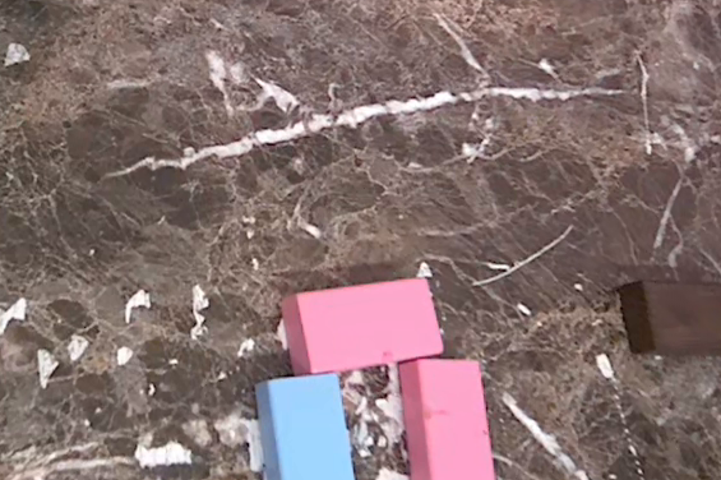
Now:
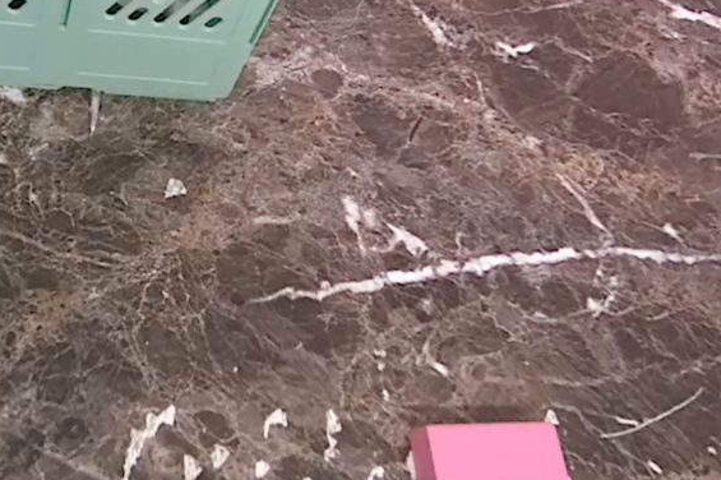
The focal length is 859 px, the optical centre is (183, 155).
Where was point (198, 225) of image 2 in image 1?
[44, 95]
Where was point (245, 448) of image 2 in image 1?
[105, 336]
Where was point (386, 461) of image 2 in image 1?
[256, 333]
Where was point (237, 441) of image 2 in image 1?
[96, 329]
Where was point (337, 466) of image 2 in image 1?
[205, 343]
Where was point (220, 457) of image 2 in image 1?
[77, 348]
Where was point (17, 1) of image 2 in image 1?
out of view
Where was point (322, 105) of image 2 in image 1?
out of view
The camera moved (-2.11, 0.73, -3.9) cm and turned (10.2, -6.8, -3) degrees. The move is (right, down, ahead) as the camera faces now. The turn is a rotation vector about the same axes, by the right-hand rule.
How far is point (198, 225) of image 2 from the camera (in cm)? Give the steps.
Match in image 1: (44, 95)
Lens distortion: small
Corrected for the turn = (44, 95) rotated by (-10.2, 6.8, 3) degrees = (146, 244)
Parallax in x = 146 - 198 = -52 px
Pixels from centre = 146 - 183 = -37 px
Depth = (focal length * move right - pixels from centre * move ahead) / parallax = (859 * (-2.11) - (-37) * (-3.9)) / (-52) = (-1812.49 - 144.3) / (-52) = -1956.79 / (-52) = 37.6 cm
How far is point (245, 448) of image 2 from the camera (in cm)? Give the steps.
Match in image 1: (105, 336)
Lens distortion: small, but non-square pixels can throw off triangulation
Depth by eye: about 33.4 cm
